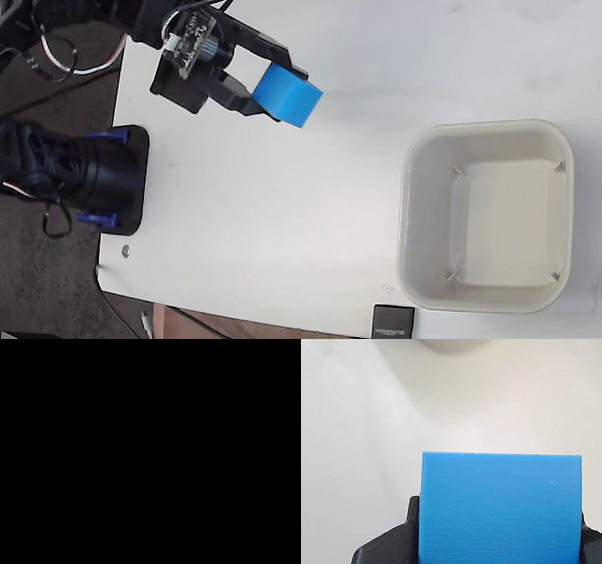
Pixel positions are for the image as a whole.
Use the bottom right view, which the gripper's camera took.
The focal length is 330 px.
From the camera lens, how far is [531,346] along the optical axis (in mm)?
325

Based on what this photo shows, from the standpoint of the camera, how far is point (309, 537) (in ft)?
0.861

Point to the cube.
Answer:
[500,507]

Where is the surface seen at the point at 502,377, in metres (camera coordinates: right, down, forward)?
(0.042, -0.075, 0.313)

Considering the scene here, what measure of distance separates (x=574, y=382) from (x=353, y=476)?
9.43 inches

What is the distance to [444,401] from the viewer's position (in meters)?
0.304

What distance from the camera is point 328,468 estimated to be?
11.09 inches

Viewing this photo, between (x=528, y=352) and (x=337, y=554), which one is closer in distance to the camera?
(x=337, y=554)

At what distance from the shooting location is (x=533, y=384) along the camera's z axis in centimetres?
31.2

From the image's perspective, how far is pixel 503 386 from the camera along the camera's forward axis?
12.20 inches

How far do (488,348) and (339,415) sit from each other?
16.6cm

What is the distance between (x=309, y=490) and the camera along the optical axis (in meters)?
0.275

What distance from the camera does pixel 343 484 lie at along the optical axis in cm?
27.8

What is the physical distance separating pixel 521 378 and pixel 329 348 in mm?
215

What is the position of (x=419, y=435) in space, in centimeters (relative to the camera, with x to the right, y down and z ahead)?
(-3.7, -1.6, 29.4)

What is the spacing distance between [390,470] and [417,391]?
0.081m
